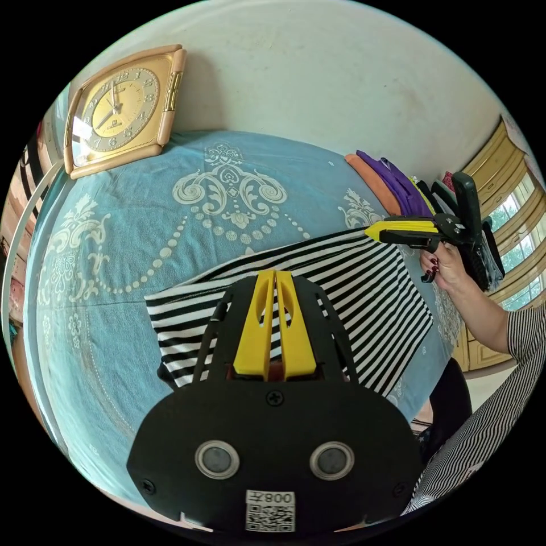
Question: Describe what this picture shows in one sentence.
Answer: A fisheye view from a gripper with yellow jaws shows a black and white striped cloth on a blue patterned cover, with a clock at the upper left and a person in a striped top holding another yellow and black gripper on the right.

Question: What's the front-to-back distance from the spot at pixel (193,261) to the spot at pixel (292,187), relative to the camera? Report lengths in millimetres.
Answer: 169 millimeters

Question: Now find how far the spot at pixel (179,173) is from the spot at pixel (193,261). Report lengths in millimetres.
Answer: 300 millimeters

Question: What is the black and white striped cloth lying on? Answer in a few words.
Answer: The blue patterned cover

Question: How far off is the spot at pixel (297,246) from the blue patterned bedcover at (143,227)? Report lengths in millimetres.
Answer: 353 millimeters

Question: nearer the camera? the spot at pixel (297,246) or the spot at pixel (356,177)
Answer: the spot at pixel (297,246)

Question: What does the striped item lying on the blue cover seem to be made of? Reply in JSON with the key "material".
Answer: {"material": "fabric"}

